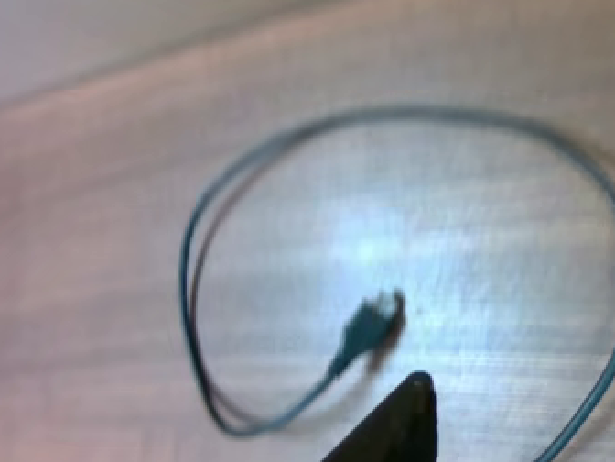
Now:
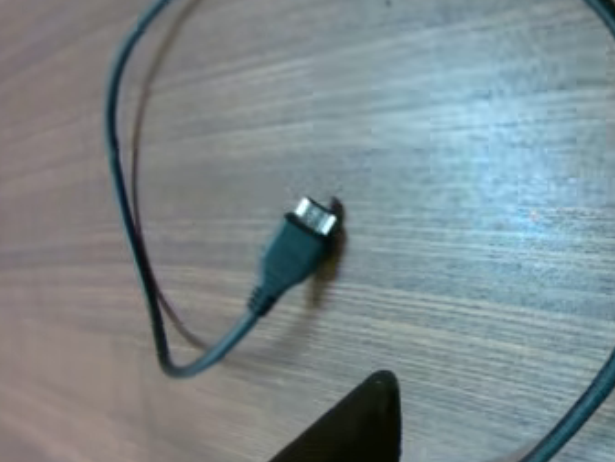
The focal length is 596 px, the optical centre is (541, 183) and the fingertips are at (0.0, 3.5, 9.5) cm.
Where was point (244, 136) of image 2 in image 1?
[317, 250]
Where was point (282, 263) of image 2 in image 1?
[355, 337]
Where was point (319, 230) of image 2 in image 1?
[385, 312]
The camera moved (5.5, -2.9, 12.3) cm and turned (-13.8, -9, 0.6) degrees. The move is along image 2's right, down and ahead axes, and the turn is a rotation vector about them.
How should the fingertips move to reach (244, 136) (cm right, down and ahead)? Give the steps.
In image 1: (317, 250)
Lens distortion: small
With the camera's turn undone = (317, 250) rotated by (13.8, 9, -0.6) degrees = (419, 107)
Parallax in x = 419 - 244 = 175 px
Pixels from centre = 419 - 541 = -122 px
Depth = (focal length * move right - pixels from centre * move ahead) / parallax = (596 * 5.5 - (-122) * 12.3) / 175 = (3278 - (-1500.6)) / 175 = 4778.6 / 175 = 27.3 cm
Right of the camera = (x - centre x) * depth / focal length = (244 - 541) * 27.3 / 596 = -13.6 cm
Down from the camera = (y - centre y) * depth / focal length = (136 - 183) * 27.3 / 596 = -2.2 cm
From the fingertips = (right, down, depth) - fingertips = (-13.6, -2.2, 27.3) - (0.0, 3.5, 9.5) = (-13.6, -5.7, 17.8) cm
Would closing now pinch that exact spot? no
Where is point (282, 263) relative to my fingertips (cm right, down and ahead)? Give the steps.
In image 1: (355, 337)
Lens distortion: small
With the camera's turn undone = (355, 337) rotated by (13.8, 9, -0.6) degrees = (459, 189)
Parallax in x = 459 - 282 = 177 px
Pixels from centre = 459 - 541 = -82 px
Depth = (focal length * move right - pixels from centre * move ahead) / parallax = (596 * 5.5 - (-82) * 12.3) / 177 = (3278 - (-1008.6)) / 177 = 4286.6 / 177 = 24.2 cm
Right of the camera = (x - centre x) * depth / focal length = (282 - 541) * 24.2 / 596 = -10.5 cm
Down from the camera = (y - centre y) * depth / focal length = (263 - 183) * 24.2 / 596 = 3.2 cm
From the fingertips = (right, down, depth) - fingertips = (-10.5, 3.2, 24.2) - (0.0, 3.5, 9.5) = (-10.5, -0.3, 14.7) cm
Would closing now pinch that exact spot? no
